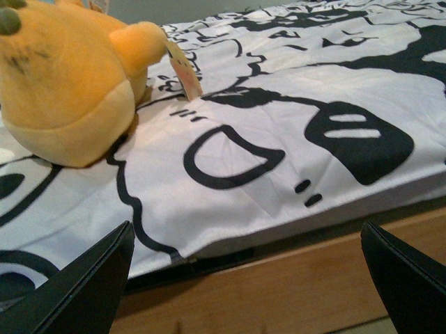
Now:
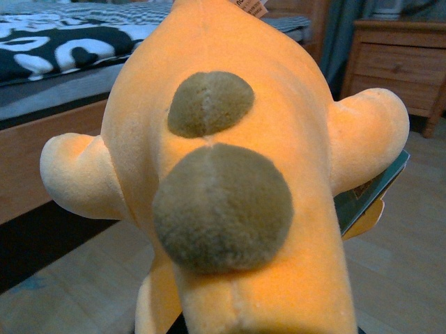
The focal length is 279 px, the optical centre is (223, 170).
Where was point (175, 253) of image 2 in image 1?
on the gripper
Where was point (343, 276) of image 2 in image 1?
moved
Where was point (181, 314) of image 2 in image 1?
on the gripper
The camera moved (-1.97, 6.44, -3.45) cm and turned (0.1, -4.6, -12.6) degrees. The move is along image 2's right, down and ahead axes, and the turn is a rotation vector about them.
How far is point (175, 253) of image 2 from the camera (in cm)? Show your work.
Match in image 1: it moves with the camera, so can't triangulate
Estimated depth ~ 5.5 cm
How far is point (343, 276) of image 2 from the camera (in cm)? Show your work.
Match in image 1: it moved, so can't triangulate
Estimated depth ~ 6.1 cm
